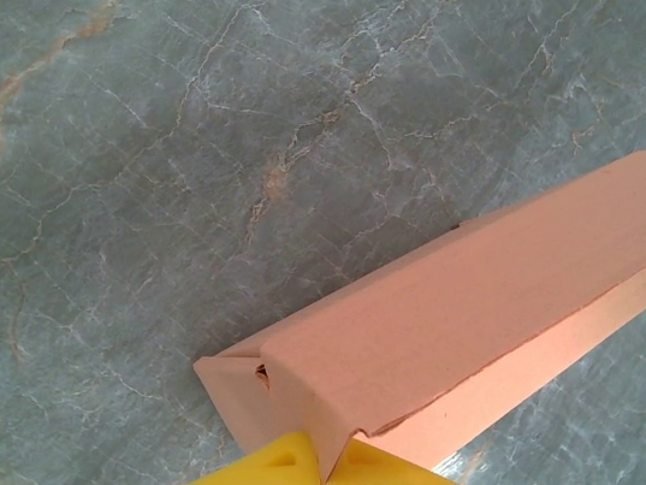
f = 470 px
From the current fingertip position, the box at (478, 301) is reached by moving 1.3 inches to the right, 1.0 inches up and 0.8 inches forward.
